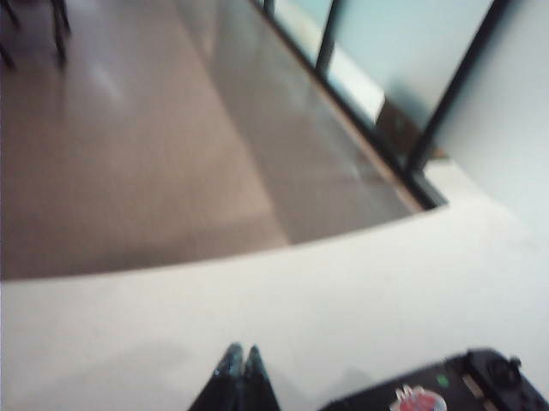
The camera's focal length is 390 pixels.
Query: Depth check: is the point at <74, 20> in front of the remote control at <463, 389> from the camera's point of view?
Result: no
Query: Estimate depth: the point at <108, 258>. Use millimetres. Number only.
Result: 1287
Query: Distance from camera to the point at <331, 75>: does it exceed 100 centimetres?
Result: yes
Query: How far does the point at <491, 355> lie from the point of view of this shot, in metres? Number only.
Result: 0.373
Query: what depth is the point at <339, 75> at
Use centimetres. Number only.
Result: 247.5
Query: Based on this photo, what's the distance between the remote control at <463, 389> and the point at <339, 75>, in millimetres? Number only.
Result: 2356
